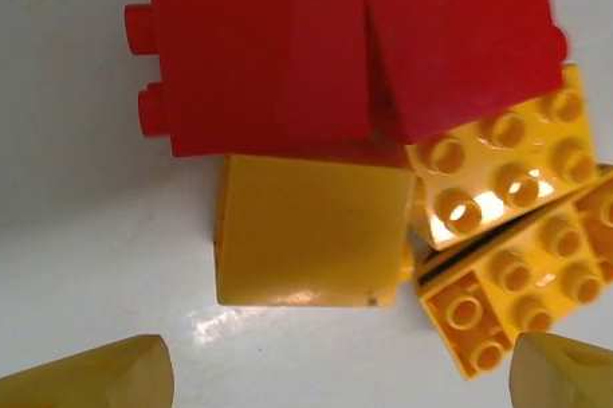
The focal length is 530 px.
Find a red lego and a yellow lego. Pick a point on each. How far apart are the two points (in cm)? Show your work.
Red lego: at (467, 44), depth: about 10.6 cm
Yellow lego: at (309, 232), depth: about 10.7 cm
Offset in the image plane: about 4.9 cm
Depth offset = 10.7 - 10.6 = 0.1 cm
Total distance = sqrt(offset in the image plane^2 + depth offset^2) = sqrt(4.9^2 + 0.1^2) = 4.9 cm
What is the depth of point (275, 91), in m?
0.10
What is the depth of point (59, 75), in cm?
11.8
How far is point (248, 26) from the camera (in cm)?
9.5
